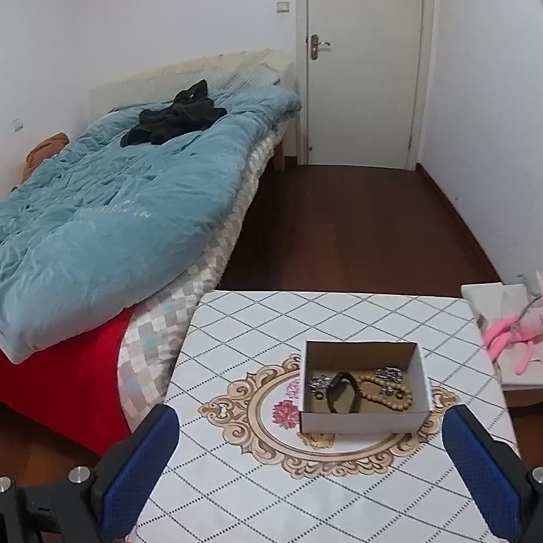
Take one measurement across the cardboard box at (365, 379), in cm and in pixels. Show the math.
Real span ≈ 13.7 cm
Endpoints: (365, 434), (366, 341)
Apparent span = √((366 - 365)² + (434 - 341)²) = 93 px
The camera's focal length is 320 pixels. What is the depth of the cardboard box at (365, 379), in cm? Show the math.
Distance = focal length · real span / apparent span = 320 · 13.7 / 93 = 47.1 cm
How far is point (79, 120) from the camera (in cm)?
177.0
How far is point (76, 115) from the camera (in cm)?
173.5
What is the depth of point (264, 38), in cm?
153.6
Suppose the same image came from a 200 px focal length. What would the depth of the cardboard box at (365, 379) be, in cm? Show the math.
Distance = focal length · real span / apparent span = 200 · 13.7 / 93 = 29.5 cm
